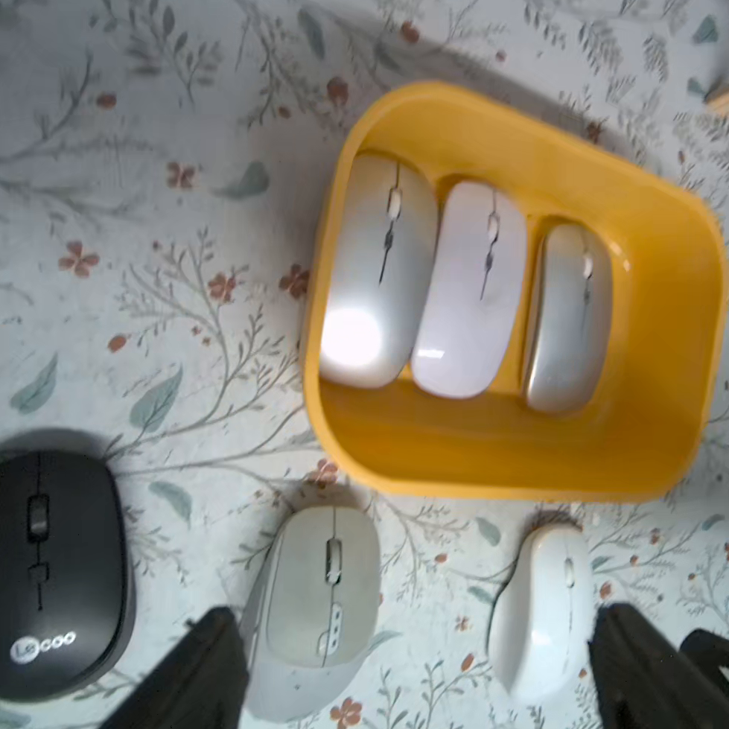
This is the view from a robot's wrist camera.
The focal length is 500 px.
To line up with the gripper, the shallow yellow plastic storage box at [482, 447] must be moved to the left in this image.
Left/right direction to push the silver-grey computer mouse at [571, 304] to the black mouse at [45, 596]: left.
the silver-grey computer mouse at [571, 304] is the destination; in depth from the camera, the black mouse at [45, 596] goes farther
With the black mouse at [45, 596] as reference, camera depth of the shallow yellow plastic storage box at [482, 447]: farther.
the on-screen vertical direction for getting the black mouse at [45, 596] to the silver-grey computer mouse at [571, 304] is up
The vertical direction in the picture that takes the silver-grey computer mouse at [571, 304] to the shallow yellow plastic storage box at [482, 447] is down.
